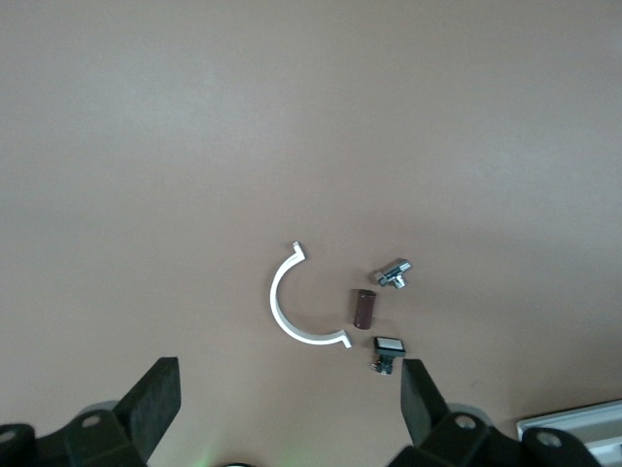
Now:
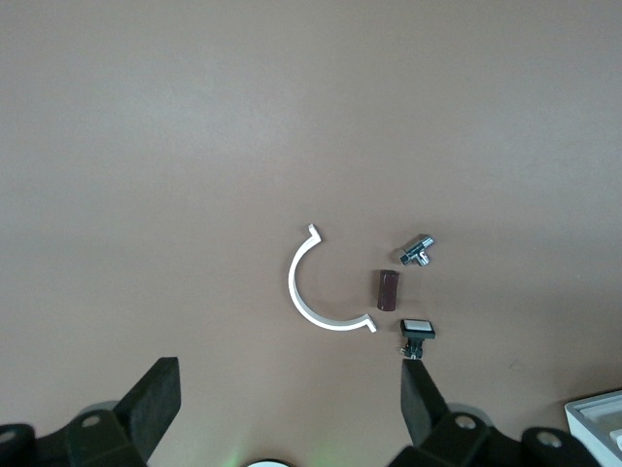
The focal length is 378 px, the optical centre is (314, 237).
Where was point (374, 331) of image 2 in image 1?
[349, 346]
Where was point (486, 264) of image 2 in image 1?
[457, 290]
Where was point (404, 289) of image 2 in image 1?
[380, 309]
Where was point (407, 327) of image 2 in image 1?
[380, 345]
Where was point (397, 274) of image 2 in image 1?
[375, 295]
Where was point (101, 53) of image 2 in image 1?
[98, 56]
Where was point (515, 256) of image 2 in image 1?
[484, 284]
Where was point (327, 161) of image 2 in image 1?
[315, 183]
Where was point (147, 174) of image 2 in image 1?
[136, 180]
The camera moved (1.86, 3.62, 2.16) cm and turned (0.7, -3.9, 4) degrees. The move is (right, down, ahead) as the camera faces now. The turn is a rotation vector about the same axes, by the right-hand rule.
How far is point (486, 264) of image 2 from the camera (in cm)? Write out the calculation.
Same point in image 1: (457, 290)
Lens distortion: small
With the camera's turn undone = (457, 290) rotated by (-0.7, 3.9, -4) degrees = (491, 285)
Parallax in y = 285 - 264 = 21 px
Pixels from centre = 285 - 237 = 48 px
Depth = (focal length * move down - pixels from centre * move ahead) / parallax = (378 * 3.62 - 48 * 2.16) / 21 = (1368.36 - 103.68) / 21 = 1264.68 / 21 = 60.2 cm
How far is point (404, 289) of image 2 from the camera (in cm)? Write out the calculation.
Same point in image 1: (380, 309)
Lens distortion: small
With the camera's turn undone = (380, 309) rotated by (-0.7, 3.9, -4) degrees = (412, 309)
Parallax in y = 309 - 289 = 20 px
Pixels from centre = 309 - 237 = 72 px
Depth = (focal length * move down - pixels from centre * move ahead) / parallax = (378 * 3.62 - 72 * 2.16) / 20 = (1368.36 - 155.52) / 20 = 1212.84 / 20 = 60.6 cm
